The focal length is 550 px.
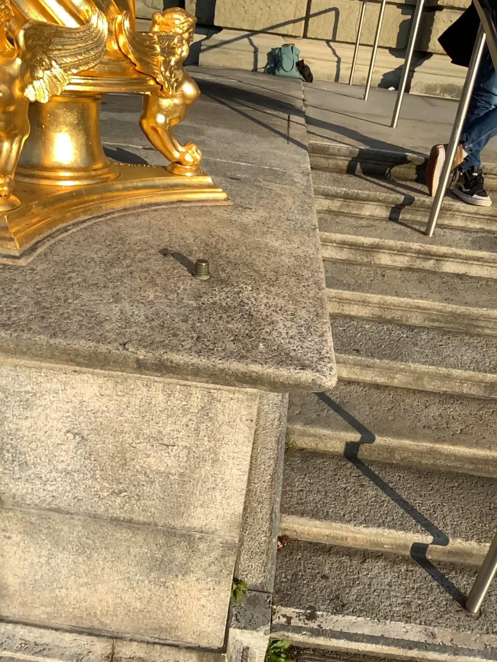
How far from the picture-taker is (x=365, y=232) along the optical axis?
8.89 ft

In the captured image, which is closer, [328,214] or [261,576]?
[261,576]

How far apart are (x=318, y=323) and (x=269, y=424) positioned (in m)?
0.34

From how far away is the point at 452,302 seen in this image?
244cm

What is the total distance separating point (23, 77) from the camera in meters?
1.12

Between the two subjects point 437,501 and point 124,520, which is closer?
point 124,520

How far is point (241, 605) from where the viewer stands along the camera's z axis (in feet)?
5.02

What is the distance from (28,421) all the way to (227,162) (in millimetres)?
1317

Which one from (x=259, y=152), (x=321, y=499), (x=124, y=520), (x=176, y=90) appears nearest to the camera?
(x=124, y=520)

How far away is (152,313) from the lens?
1.00m

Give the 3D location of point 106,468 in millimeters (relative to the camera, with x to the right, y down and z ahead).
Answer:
(-304, 311, 1189)

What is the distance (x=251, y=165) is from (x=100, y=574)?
1.50 meters

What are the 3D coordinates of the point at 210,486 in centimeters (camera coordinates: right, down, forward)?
(-8, 35, 119)

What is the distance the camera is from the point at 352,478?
1.95 m

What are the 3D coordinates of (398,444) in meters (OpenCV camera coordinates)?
(0.55, 0.44, 2.00)

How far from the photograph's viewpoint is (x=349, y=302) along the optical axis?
2.40 meters

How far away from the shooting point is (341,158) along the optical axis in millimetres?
3008

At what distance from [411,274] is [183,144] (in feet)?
4.33

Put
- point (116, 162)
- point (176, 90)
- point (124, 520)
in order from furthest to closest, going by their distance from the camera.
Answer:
point (116, 162), point (176, 90), point (124, 520)

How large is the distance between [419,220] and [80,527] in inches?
87.6

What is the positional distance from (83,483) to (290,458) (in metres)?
0.98

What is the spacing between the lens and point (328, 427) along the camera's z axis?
6.71 ft

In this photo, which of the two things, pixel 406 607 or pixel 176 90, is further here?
pixel 406 607
